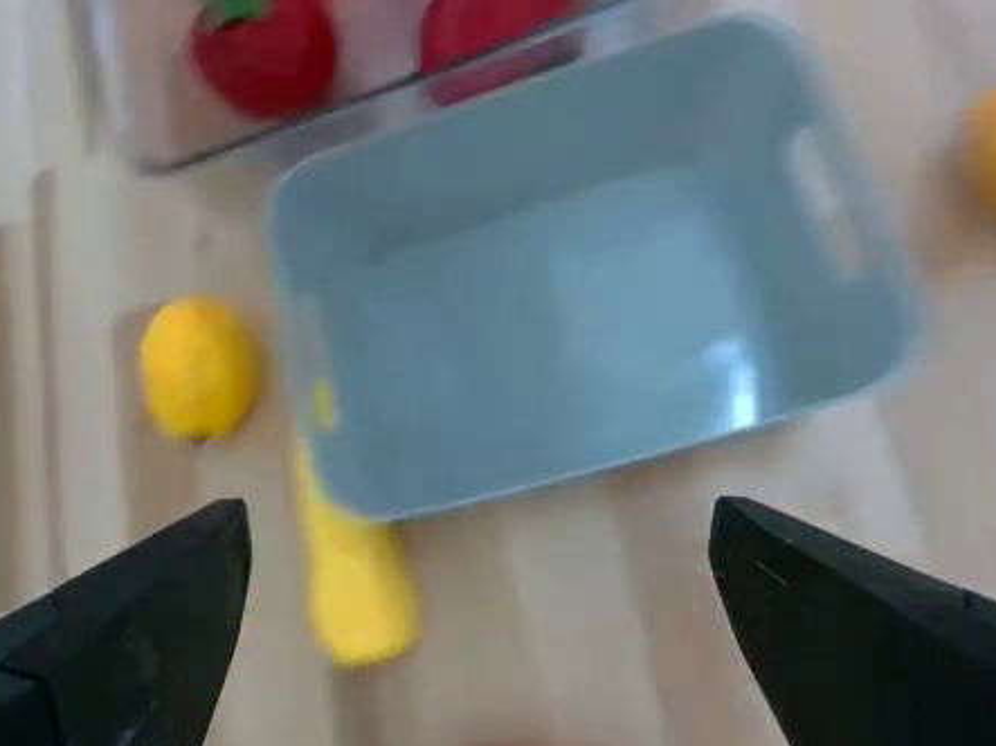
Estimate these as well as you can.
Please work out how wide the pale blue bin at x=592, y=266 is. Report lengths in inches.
roughly 7.8 inches
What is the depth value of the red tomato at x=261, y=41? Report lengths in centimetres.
roughly 31.4 centimetres
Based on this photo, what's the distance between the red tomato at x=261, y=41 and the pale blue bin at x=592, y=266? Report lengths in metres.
roughly 0.174 metres
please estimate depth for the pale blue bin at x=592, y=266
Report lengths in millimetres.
roughly 317 millimetres
